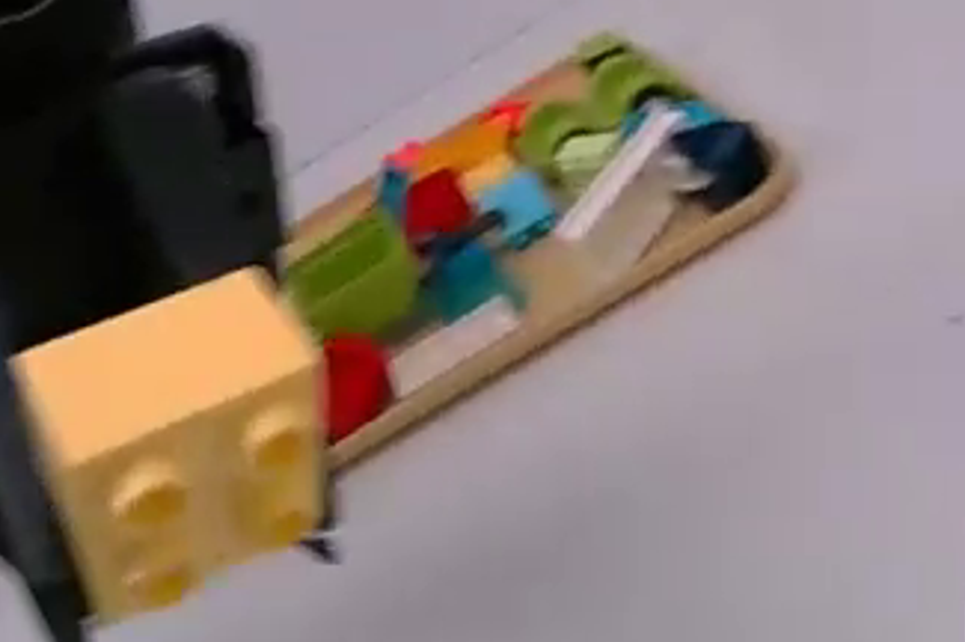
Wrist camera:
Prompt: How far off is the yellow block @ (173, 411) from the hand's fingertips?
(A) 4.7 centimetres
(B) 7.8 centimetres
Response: (A) 4.7 centimetres

